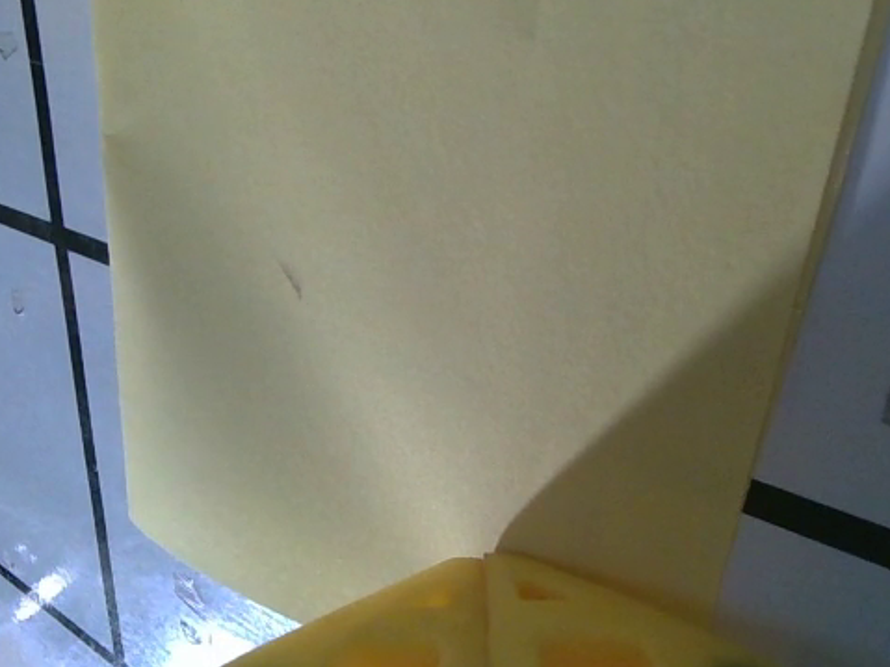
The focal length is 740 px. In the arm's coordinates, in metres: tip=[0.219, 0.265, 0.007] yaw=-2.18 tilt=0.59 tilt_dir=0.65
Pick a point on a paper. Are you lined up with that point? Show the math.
Paper: at (471, 188)
Going straight down, the gripper lands at: (491, 591)
Gap right in the picture ≈ 0.000 m
Gap up in the picture ≈ 0.051 m
Picture right, in the arm's axes = (cos(yaw), sin(yaw)) = (cos(-2.18), sin(-2.18)) = (-0.572, -0.820)
Picture up, in the arm's axes = (-sin(yaw), cos(yaw)) = (0.820, -0.572)
Move = gap right · picture right + gap up · picture up = 0.000 · (-0.572, -0.820) + 0.051 · (0.820, -0.572) = (0.042, -0.029) m
Target = tip + move = (0.219, 0.265) + (0.042, -0.029) = (0.261, 0.236) m
Length of the move = √(0.042² + (-0.029)²) = 0.051 m
Lined up (within 0.02 m)? 0.051 ≥ 0.02, so no
